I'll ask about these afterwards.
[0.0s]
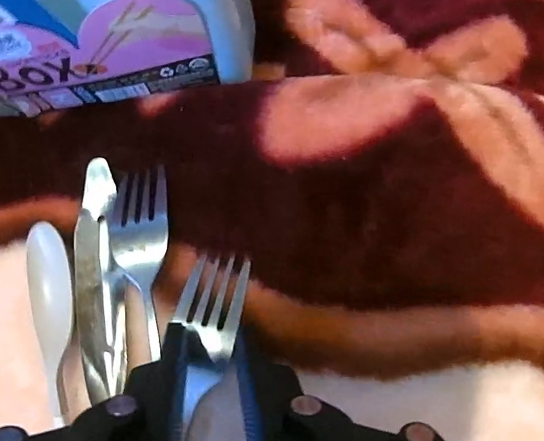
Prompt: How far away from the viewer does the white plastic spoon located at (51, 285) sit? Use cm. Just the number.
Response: 13.0

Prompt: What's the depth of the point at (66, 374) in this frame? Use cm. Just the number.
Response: 12.7

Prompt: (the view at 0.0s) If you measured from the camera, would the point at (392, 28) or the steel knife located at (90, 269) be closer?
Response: steel knife located at (90, 269)

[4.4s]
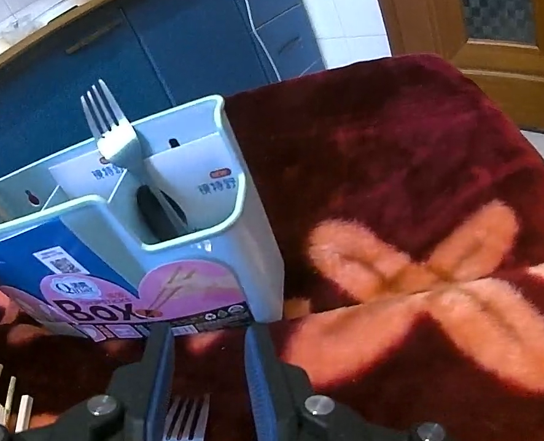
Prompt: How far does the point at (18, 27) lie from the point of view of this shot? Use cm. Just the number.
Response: 79.2

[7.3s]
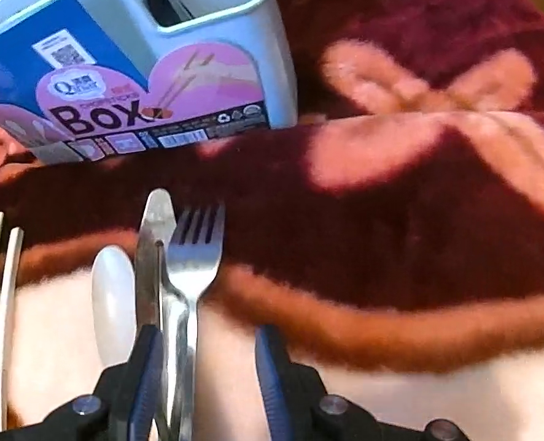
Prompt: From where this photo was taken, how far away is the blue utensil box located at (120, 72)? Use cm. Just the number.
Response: 14.8

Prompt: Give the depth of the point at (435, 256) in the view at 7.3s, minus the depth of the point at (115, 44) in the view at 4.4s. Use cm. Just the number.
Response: -56.4

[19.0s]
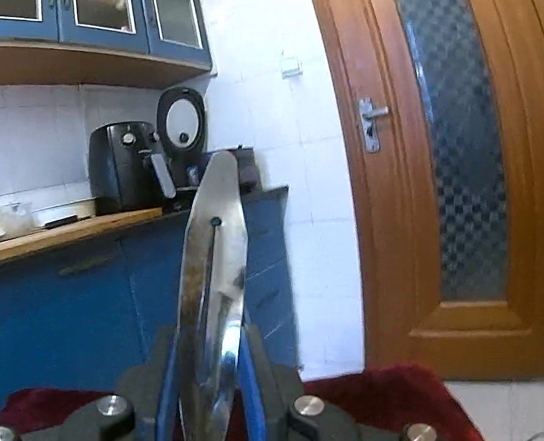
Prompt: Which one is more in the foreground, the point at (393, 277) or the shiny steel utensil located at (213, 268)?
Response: shiny steel utensil located at (213, 268)

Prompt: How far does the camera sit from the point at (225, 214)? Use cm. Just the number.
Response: 12.7

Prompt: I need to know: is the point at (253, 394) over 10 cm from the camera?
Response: no

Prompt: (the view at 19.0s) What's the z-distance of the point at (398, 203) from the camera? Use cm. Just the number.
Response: 123.4

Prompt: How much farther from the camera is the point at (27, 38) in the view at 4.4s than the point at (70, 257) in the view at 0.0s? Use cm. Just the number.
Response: 39.3

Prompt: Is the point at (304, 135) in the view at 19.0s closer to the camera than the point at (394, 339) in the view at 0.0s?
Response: no

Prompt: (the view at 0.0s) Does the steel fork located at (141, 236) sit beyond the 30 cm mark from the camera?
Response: no

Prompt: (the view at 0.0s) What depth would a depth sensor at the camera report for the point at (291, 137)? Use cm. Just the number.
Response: 14.8

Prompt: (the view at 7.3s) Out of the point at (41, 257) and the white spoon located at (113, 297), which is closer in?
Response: white spoon located at (113, 297)

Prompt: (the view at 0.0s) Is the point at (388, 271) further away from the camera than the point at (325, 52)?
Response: no

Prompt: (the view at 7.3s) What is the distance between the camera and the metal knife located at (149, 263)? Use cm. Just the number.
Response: 15.3

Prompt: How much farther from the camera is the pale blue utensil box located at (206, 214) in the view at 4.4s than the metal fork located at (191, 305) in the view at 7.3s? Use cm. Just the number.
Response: 7.5

